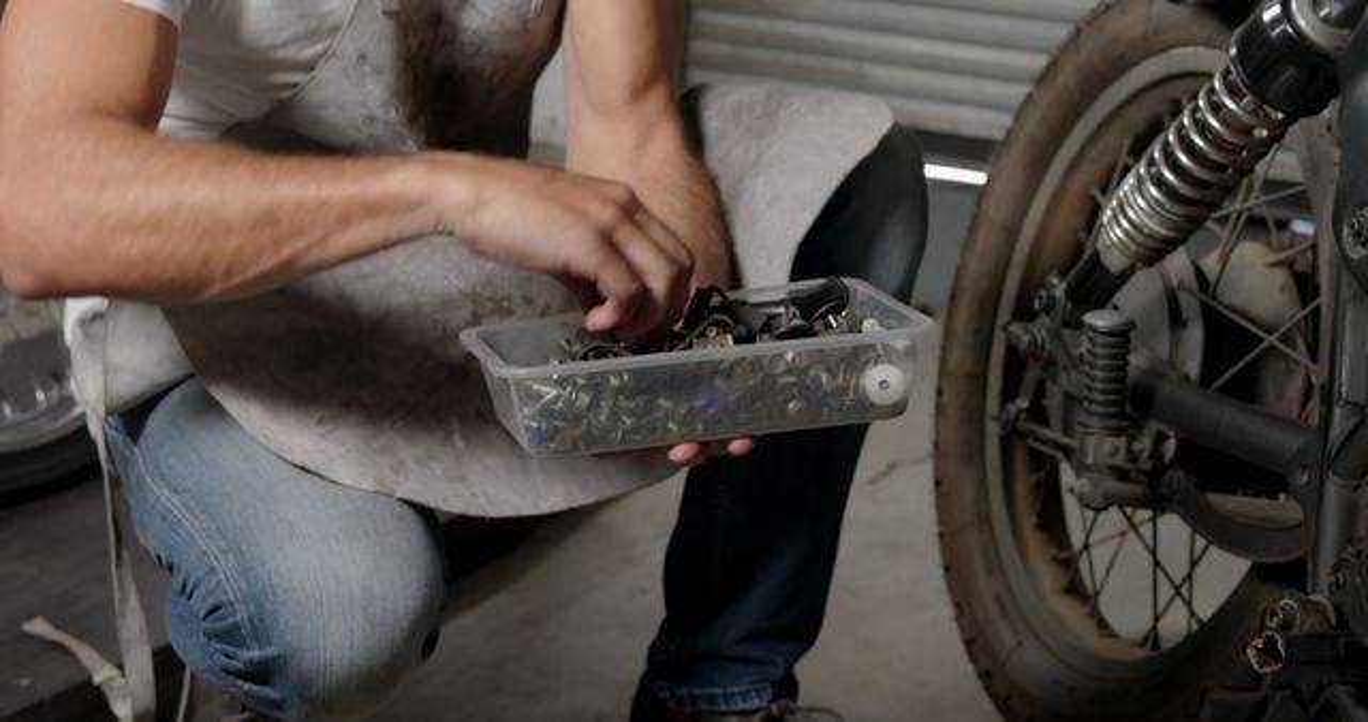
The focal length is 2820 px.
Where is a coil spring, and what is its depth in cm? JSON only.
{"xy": [1189, 169], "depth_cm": 191.1}
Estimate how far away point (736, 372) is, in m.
1.746
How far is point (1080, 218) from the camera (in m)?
2.191
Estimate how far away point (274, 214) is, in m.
1.674
